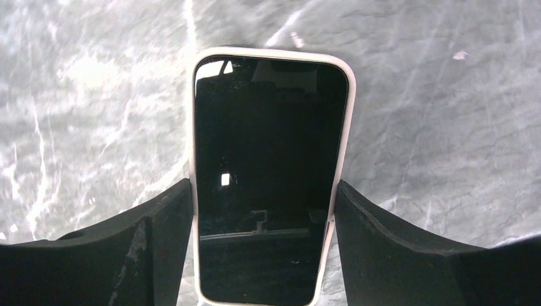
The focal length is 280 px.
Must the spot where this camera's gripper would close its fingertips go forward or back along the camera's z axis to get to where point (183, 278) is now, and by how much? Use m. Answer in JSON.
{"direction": "forward", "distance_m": 0.029}

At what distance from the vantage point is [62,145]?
145 millimetres

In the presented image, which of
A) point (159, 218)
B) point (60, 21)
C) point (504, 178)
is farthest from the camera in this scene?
point (504, 178)

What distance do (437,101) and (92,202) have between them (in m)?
0.195

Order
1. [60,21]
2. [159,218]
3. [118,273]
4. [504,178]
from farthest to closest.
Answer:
[504,178]
[60,21]
[159,218]
[118,273]

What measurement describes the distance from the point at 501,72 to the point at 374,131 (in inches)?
2.61

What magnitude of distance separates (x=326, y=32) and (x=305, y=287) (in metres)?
0.145

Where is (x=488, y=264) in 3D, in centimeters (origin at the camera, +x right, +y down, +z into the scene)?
(3.4, 1.8, 4.4)

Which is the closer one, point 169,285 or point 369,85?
point 169,285

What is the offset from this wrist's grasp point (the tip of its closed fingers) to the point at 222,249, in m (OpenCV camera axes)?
(-0.025, 0.038, 0.010)

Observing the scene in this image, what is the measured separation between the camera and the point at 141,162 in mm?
149

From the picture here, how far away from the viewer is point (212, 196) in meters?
0.148

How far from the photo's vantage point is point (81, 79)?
0.133m

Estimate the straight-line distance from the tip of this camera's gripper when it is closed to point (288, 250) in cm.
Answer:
4.2

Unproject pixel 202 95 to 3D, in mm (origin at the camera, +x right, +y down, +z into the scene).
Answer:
(-35, -27, 132)

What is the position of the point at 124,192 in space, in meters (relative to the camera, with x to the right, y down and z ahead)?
(-0.085, 0.023, 0.155)

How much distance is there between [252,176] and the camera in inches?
5.71

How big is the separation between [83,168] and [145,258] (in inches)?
3.58

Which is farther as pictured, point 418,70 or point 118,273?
point 418,70

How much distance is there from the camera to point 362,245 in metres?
0.097

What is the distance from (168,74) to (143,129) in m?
0.032

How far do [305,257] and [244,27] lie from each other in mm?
129

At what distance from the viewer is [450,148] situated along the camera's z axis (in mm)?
147

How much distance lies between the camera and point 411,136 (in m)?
0.145

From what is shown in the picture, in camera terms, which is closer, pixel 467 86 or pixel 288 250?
pixel 467 86

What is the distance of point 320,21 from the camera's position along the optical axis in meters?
0.125

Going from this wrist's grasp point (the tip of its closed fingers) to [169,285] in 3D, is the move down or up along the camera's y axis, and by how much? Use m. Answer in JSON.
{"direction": "down", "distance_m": 0.035}
